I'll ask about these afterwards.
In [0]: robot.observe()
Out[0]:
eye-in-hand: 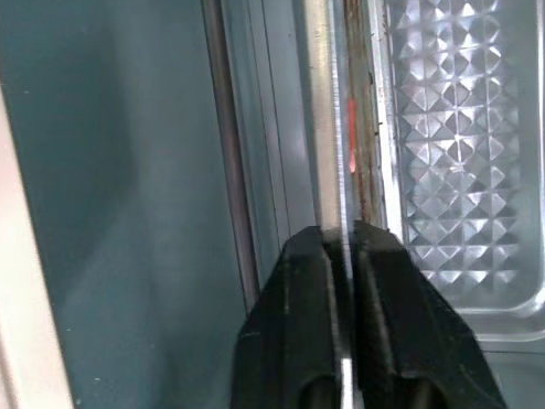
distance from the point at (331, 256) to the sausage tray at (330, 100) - 1 in
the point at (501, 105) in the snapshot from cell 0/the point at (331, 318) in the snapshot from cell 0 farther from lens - the point at (501, 105) in the snapshot from cell 0
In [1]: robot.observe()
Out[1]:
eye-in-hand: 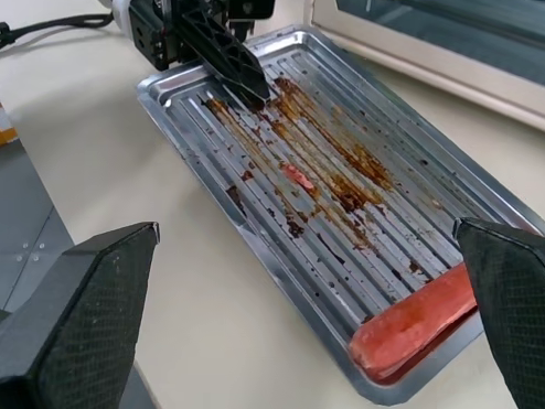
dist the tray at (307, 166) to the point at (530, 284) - 8 in
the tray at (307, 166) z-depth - 11 in
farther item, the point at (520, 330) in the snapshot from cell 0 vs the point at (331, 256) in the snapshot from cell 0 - the point at (520, 330) in the snapshot from cell 0
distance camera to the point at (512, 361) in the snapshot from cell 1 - 3 in
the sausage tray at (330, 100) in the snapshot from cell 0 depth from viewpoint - 3 in
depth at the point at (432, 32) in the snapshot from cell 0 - 10 in
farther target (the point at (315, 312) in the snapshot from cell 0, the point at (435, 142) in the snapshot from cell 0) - the point at (435, 142) in the snapshot from cell 0
